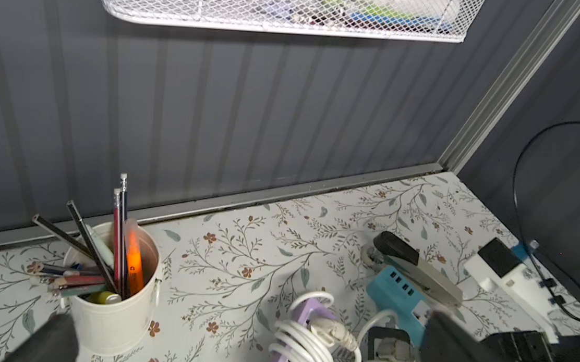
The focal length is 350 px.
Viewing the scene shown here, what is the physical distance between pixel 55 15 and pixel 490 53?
0.719 metres

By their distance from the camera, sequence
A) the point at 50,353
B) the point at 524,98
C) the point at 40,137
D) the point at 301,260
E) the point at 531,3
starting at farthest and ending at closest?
the point at 524,98 > the point at 531,3 > the point at 301,260 > the point at 40,137 > the point at 50,353

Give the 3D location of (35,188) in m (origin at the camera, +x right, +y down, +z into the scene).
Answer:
(-0.346, 0.010, 0.443)

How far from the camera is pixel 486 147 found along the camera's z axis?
0.842m

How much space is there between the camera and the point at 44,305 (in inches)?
16.16

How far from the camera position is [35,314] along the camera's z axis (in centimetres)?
40.2

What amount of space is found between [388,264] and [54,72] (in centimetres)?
54.0

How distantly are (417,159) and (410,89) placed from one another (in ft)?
0.785

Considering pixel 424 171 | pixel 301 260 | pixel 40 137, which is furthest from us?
pixel 424 171

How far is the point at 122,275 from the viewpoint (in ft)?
1.270

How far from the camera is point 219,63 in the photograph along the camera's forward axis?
43.6cm

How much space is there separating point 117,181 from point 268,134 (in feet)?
0.796

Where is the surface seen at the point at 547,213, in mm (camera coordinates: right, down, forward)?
(494, 51, 766)

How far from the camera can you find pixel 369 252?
0.616 m

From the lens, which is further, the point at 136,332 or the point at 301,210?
the point at 301,210

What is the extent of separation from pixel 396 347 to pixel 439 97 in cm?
46.1

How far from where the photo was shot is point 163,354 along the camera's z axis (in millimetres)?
427

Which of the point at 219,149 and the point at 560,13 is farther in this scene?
the point at 560,13

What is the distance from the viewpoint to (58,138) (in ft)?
1.334

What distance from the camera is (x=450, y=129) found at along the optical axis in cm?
82.8

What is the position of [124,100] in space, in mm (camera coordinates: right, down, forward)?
(-209, -95, 412)

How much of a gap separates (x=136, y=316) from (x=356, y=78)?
0.442m

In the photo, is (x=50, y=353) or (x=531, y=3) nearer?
(x=50, y=353)
